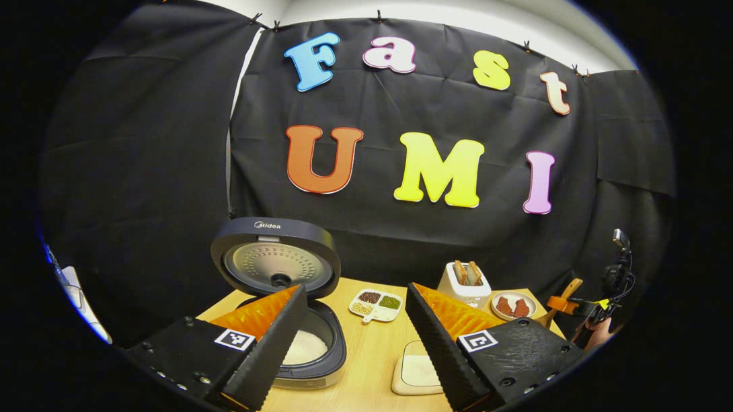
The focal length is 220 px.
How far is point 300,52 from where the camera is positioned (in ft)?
2.296

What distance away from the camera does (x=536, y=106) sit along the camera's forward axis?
0.619 m

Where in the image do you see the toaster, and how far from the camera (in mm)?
[465,292], 468 mm

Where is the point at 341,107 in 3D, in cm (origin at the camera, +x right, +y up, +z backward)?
(-9.7, 44.2, -76.1)

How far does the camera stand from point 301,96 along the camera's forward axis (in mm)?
761

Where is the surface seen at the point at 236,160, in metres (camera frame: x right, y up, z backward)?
(-0.568, 0.220, -0.791)

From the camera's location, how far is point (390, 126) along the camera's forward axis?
76.1 centimetres

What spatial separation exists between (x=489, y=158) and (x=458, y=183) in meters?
0.178

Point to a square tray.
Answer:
[417, 376]

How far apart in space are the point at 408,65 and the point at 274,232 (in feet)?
2.835

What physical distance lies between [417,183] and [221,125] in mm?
860

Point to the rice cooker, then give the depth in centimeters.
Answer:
[303,349], 33.6 centimeters

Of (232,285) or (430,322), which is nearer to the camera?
(430,322)

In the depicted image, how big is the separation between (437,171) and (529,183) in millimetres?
413

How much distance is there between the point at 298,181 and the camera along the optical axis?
81.7 centimetres

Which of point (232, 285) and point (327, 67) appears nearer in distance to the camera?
point (232, 285)

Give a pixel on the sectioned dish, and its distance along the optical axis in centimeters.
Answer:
(376, 305), 59.6 centimeters

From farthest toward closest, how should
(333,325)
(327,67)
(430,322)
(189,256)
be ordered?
(327,67) → (189,256) → (333,325) → (430,322)

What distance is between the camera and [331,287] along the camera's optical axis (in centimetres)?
37.7

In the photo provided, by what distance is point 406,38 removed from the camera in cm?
65.5

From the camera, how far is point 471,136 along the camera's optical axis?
0.717m

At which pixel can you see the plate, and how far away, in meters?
(512, 301), 0.554 meters
